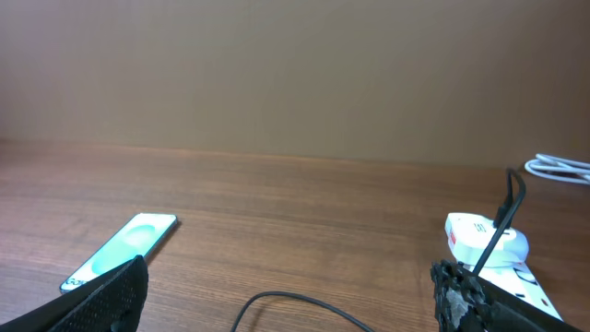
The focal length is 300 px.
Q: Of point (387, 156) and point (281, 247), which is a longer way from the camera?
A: point (387, 156)
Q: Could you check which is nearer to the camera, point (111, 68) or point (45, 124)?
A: point (111, 68)
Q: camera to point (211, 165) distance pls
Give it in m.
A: 0.62
